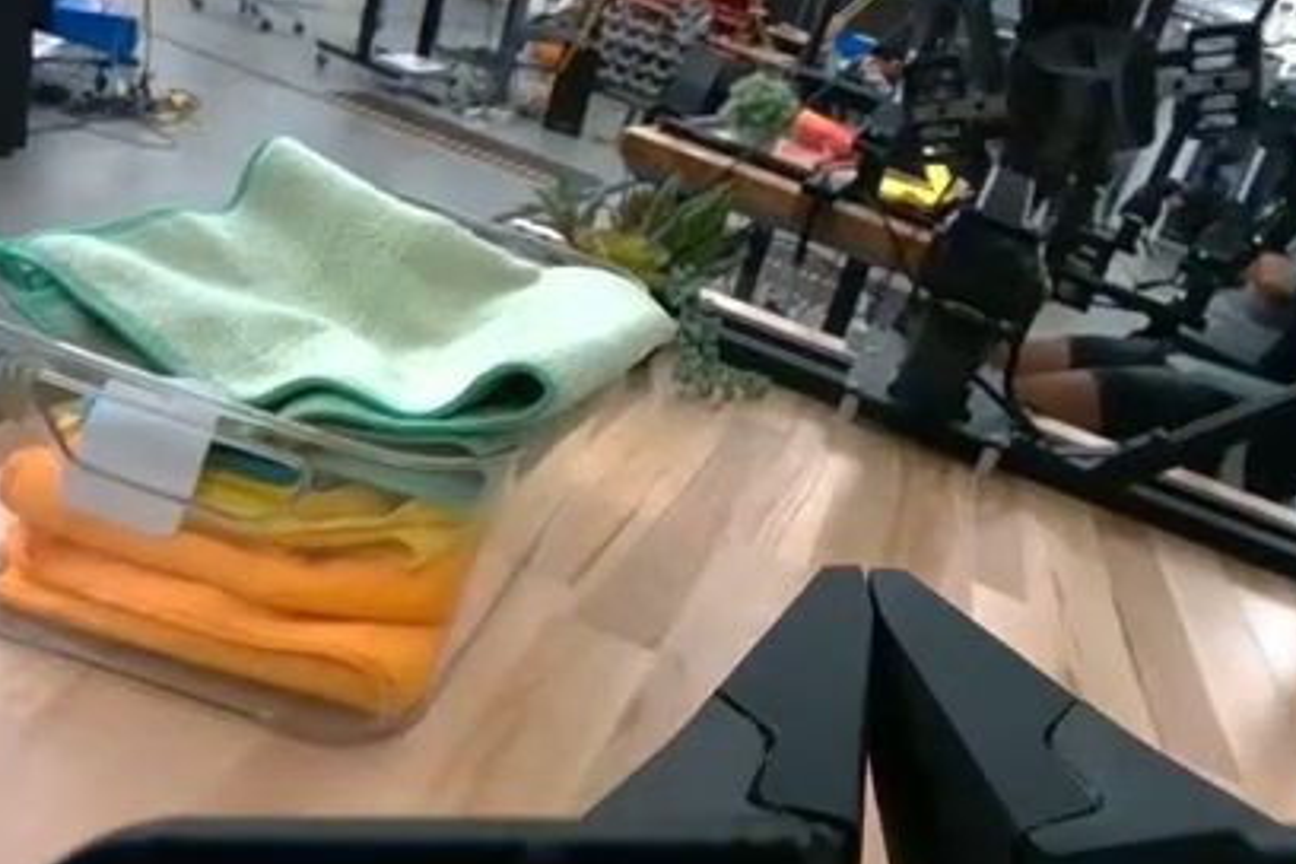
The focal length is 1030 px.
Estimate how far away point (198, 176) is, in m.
3.58
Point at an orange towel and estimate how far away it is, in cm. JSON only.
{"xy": [341, 659], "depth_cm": 31.5}
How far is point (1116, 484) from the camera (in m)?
0.76
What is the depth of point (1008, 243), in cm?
71.0
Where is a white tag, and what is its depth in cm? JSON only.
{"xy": [150, 430], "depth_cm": 28.2}
